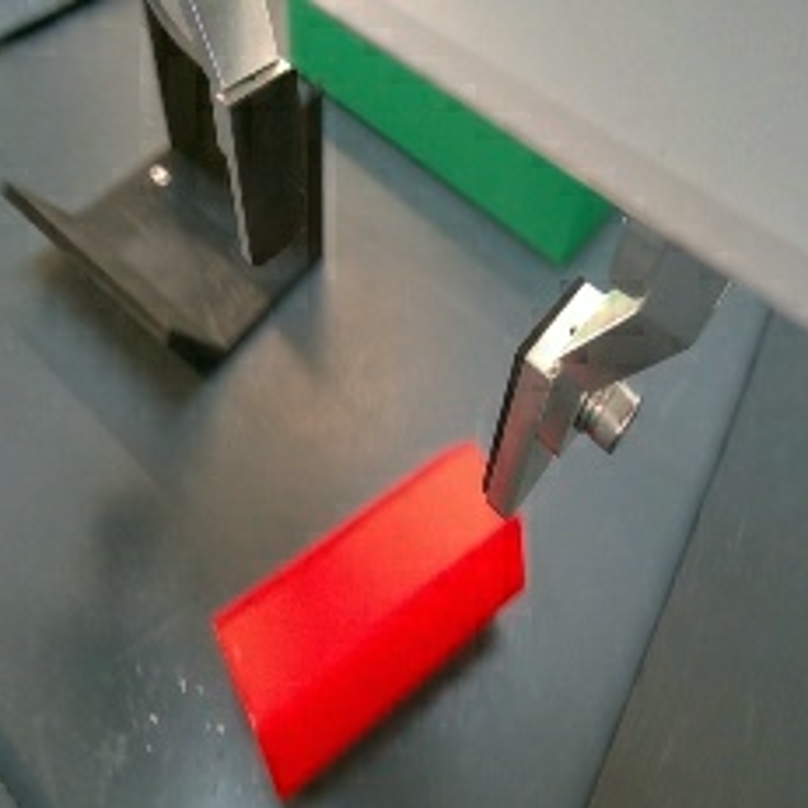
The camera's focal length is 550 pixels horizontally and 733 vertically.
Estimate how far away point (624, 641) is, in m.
0.213
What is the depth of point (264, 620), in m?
0.164
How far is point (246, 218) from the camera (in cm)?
17.3
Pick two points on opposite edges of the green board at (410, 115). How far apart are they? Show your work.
True size ≈ 22.7 cm
Edges: (290, 34), (588, 237)
Apparent size = √((588 − 290)² + (237 − 34)²) = 361 px
